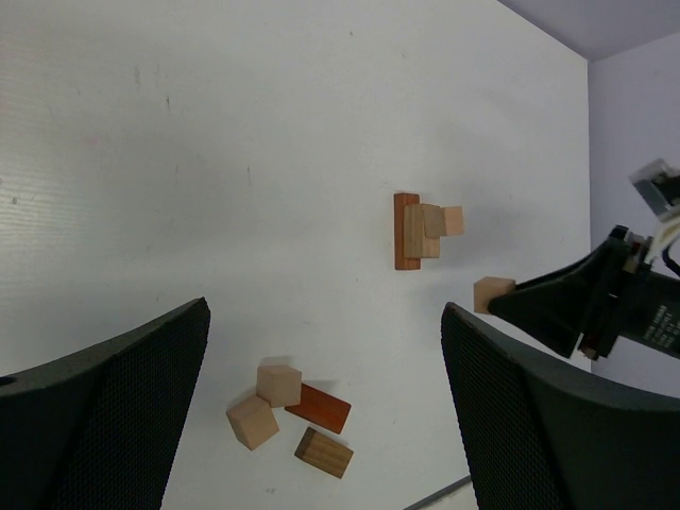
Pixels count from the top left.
Operator: Is the reddish brick @ [318, 408] horizontally offset to the right of the gripper?
[A] No
[B] Yes
Robot: [A] No
Operator: Given the location of the brown brick @ [324, 453], what camera-frame translation (left/right, up/down, forward/back) would bring the reddish brick @ [318, 408] to it?
[A] 0.6 cm right, then 4.9 cm down, then 1.2 cm forward
[B] 0.6 cm right, then 4.9 cm up, then 1.2 cm forward
Robot: [A] 0.6 cm right, then 4.9 cm down, then 1.2 cm forward
